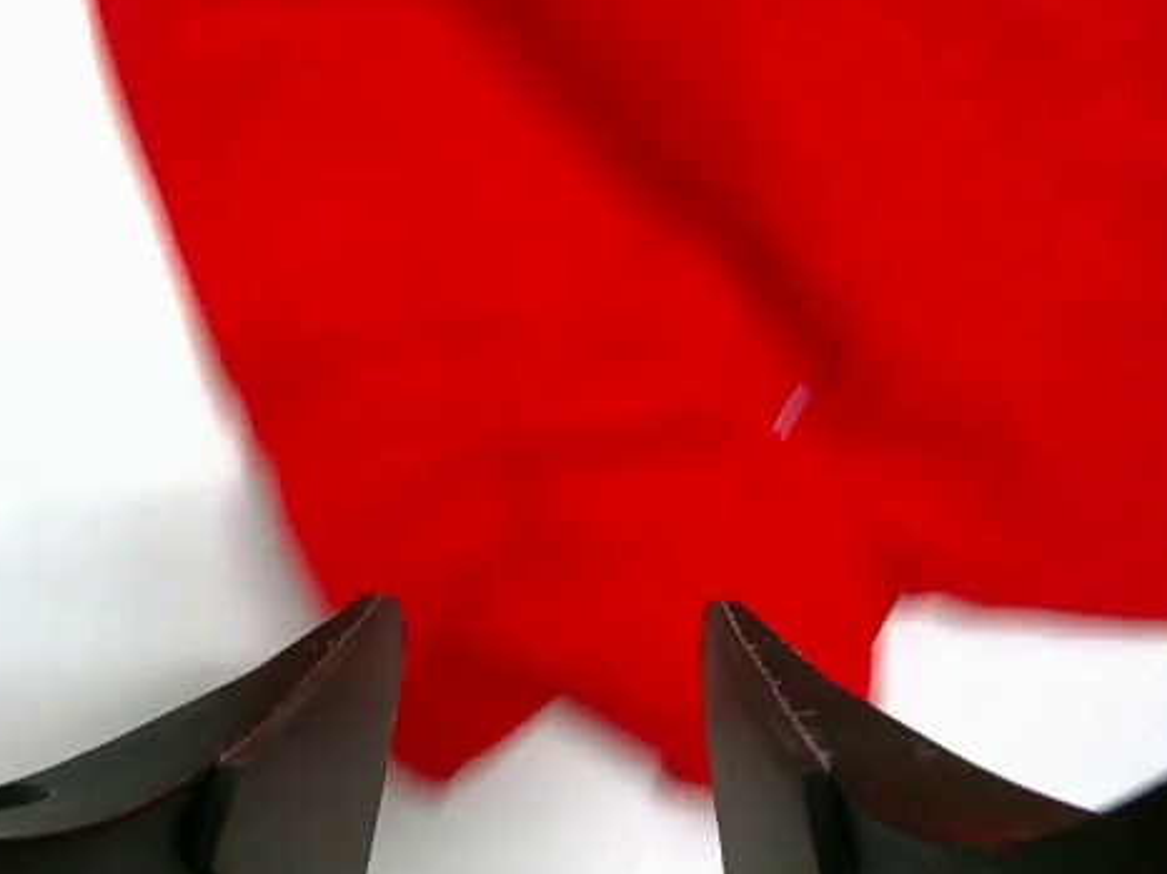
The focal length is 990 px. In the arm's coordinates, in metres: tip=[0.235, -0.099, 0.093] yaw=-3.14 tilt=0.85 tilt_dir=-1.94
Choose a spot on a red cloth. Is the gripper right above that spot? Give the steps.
Red cloth: at (542, 186)
Going straight down, the gripper lands at: (426, 546)
Error right in the picture ≈ 0.024 m
Error up in the picture ≈ 0.079 m
Picture right, in the arm's axes = (cos(yaw), sin(yaw)) = (cos(-3.14), sin(-3.14)) = (-1.000, -0.002)
Picture up, in the arm's axes = (-sin(yaw), cos(yaw)) = (0.002, -1.000)
Move = error right * picture right + error up * picture up = 0.024 * (-1.000, -0.002) + 0.079 * (0.002, -1.000) = (-0.024, -0.079) m
Target = tip + move = (0.235, -0.099) + (-0.024, -0.079) = (0.211, -0.178) m
Distance to move = sqrt((-0.024)^2 + (-0.079)^2) = 0.083 m
Lined up (within 0.02 m)? 0.083 >= 0.02, so no
